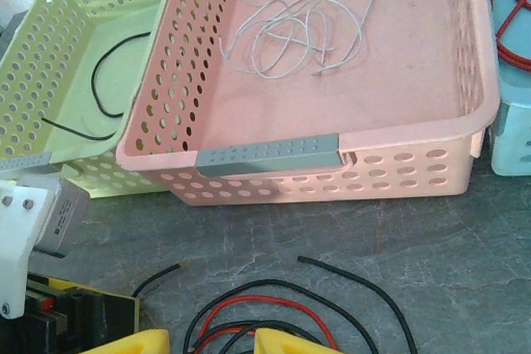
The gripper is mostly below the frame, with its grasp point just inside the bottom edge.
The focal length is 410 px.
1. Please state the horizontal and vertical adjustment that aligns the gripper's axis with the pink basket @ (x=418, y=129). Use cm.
9.0cm to the right; 2.2cm up.
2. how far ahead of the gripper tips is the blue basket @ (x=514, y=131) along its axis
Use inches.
4.5in.
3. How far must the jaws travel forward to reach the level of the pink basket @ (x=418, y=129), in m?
0.103m.
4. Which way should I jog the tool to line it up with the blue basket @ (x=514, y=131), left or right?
Right.
